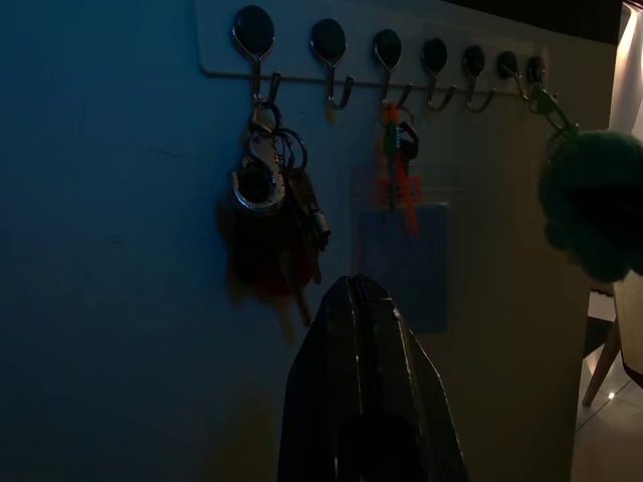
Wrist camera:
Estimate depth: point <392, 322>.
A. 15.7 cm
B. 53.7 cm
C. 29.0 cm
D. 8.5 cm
D
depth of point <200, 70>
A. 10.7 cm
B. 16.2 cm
B
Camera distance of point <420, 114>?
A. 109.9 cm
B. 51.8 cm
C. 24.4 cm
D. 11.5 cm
C
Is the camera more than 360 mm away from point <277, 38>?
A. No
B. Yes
A
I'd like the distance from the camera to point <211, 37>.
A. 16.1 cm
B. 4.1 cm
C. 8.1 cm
A
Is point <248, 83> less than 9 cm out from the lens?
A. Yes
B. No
B
